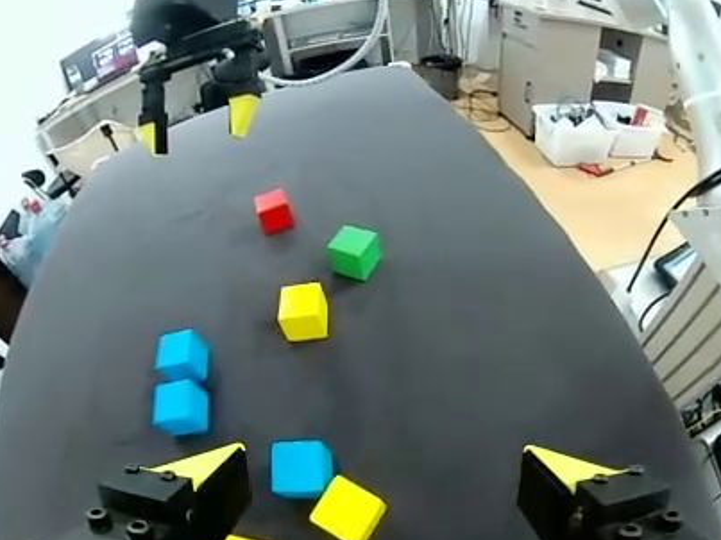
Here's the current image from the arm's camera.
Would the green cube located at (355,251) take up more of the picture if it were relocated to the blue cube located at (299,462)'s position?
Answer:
yes
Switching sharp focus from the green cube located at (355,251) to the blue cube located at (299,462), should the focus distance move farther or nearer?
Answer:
nearer
